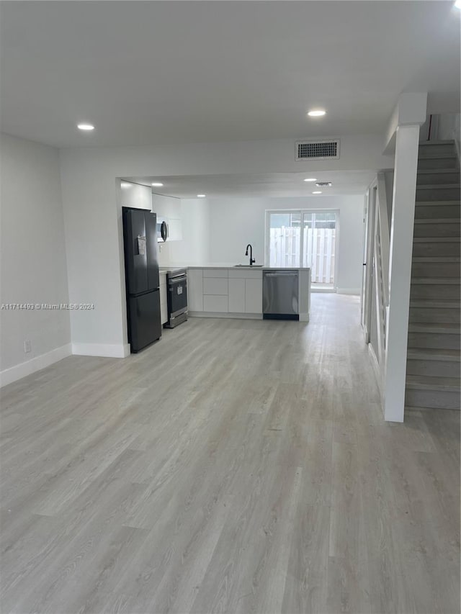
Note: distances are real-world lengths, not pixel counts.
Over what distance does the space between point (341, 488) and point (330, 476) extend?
14cm

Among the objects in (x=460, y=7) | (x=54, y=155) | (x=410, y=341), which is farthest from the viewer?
(x=54, y=155)

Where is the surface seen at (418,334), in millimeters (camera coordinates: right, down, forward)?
(1765, 257, 4012)

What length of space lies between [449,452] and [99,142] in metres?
4.30

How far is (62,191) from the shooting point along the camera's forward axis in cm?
505

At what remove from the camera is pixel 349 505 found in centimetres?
236

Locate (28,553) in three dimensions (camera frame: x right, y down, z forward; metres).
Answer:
(-0.96, 1.17, 2.03)

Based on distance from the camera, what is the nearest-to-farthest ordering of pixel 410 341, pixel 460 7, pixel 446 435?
pixel 460 7, pixel 446 435, pixel 410 341

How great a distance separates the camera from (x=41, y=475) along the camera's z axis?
2682mm

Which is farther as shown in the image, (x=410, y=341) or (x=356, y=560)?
(x=410, y=341)

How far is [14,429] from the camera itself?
3312 millimetres

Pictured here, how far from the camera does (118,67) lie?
2.49 meters

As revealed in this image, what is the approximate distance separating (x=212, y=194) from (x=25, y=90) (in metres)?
5.00

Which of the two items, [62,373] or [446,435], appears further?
[62,373]

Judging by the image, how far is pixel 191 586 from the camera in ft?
6.03

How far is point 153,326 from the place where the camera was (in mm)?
5770

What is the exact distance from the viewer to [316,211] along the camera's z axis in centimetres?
1031

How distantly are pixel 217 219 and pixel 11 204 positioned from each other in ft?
23.2

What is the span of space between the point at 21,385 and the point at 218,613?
3300 millimetres

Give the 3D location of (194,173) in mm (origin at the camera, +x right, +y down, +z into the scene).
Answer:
(-390, -1459, 4688)

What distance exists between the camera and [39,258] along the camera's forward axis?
4.68 meters

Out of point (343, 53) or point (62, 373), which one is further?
point (62, 373)

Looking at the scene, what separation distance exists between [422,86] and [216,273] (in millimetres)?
4993
